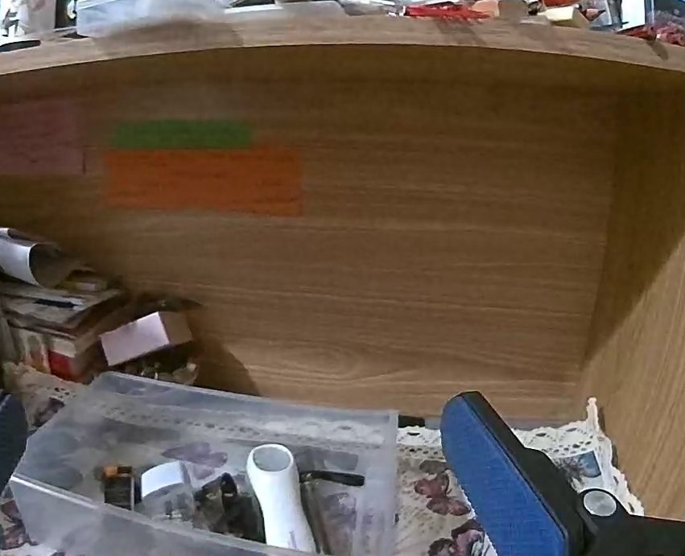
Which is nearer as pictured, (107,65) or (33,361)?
(107,65)

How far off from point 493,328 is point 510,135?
190mm

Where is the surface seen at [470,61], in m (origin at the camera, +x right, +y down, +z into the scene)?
(0.085, -0.130, 0.281)

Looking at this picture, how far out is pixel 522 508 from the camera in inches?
3.23

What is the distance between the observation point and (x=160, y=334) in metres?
0.45

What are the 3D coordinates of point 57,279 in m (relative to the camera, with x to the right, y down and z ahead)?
(-0.287, 0.003, 0.447)

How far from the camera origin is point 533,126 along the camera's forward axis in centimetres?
43.3

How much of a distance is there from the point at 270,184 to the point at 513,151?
0.776 ft

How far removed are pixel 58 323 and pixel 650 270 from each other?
0.53 metres

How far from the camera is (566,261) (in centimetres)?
46.8

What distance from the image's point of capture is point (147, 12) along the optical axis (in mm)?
206

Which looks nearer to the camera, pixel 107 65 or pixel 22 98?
pixel 107 65

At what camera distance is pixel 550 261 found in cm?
47.0

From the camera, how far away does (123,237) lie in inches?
19.43

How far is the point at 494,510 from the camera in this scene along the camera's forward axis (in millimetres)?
91

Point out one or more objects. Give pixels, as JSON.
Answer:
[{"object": "clear plastic bin", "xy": [358, 434]}]

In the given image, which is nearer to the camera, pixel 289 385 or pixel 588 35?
pixel 588 35

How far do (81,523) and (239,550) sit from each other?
0.11 metres
